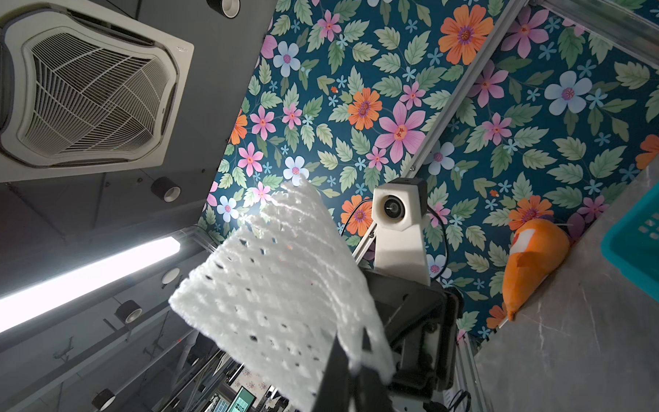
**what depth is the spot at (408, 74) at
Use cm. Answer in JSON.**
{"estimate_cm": 60.3}

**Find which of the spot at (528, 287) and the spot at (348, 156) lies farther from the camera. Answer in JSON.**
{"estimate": "spot at (348, 156)"}

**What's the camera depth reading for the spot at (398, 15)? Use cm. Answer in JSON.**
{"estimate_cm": 58.0}

